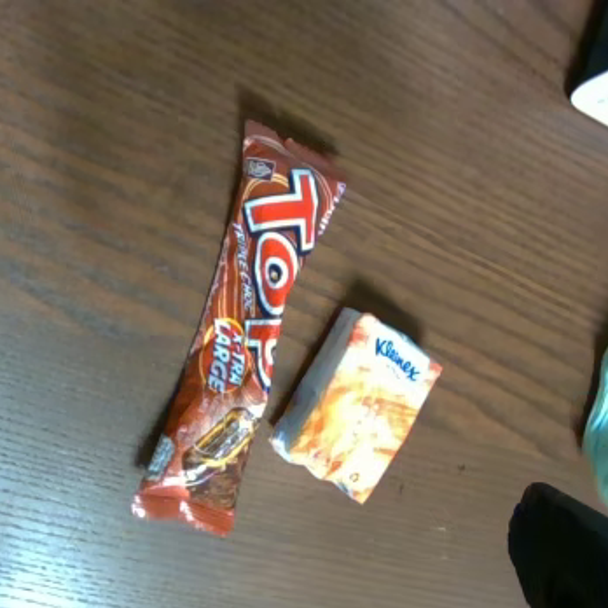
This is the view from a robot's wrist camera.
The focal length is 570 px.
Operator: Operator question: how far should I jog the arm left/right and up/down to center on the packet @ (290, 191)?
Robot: right by 21 mm; up by 18 mm
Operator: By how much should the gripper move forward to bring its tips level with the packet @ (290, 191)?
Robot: 152 mm
